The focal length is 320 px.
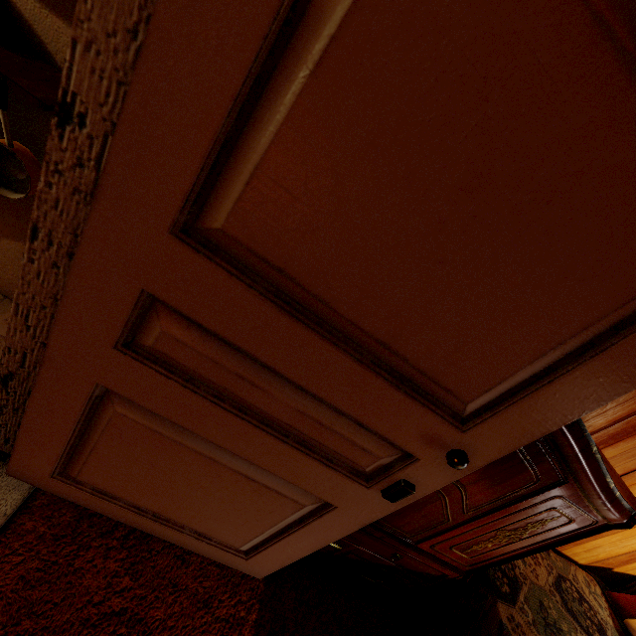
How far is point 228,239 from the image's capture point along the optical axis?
609 mm

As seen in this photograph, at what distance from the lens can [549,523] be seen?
1295 mm

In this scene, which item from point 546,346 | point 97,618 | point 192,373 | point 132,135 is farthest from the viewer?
point 97,618

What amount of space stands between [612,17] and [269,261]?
1.90 ft

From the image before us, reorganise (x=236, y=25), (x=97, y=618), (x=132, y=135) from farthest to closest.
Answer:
(x=97, y=618) > (x=132, y=135) > (x=236, y=25)

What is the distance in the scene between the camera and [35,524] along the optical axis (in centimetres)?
115

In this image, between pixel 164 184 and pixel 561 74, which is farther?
pixel 164 184

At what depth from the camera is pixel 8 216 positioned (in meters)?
1.38

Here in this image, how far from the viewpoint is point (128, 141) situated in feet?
1.74

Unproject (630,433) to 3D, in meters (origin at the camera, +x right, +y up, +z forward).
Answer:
(1.65, -0.61, 1.68)

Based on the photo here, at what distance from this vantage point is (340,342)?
0.72m

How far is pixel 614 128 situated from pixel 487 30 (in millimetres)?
233

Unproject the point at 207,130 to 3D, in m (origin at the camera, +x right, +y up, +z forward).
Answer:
(-0.18, 0.30, 0.51)

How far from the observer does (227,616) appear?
1.31 meters

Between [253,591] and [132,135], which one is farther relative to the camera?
[253,591]

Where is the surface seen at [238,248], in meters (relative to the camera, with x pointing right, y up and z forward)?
(-0.16, 0.13, 0.62)

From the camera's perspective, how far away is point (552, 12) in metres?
0.40

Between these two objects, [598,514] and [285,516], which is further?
[598,514]

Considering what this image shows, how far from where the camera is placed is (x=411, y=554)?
1522 millimetres

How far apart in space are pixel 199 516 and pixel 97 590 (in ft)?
1.38

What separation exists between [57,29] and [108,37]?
0.89 metres

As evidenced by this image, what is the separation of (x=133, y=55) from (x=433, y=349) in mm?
742

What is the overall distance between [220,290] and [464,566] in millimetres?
1817
